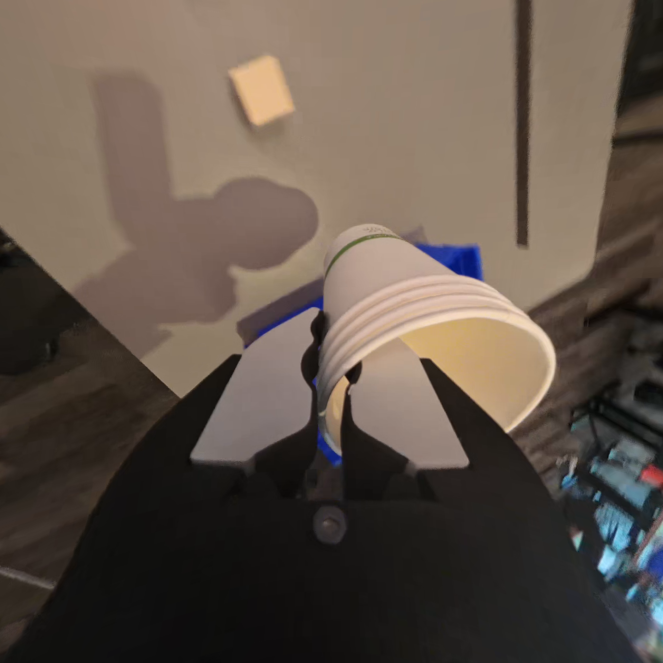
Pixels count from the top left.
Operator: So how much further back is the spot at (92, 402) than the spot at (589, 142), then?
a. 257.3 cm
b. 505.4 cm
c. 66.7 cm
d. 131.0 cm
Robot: c
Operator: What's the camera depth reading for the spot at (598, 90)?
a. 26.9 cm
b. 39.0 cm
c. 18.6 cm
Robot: b
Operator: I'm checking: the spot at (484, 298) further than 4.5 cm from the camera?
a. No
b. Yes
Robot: b
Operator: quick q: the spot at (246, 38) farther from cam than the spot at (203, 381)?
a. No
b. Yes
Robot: b
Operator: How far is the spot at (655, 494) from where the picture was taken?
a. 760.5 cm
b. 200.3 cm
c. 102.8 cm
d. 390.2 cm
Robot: b
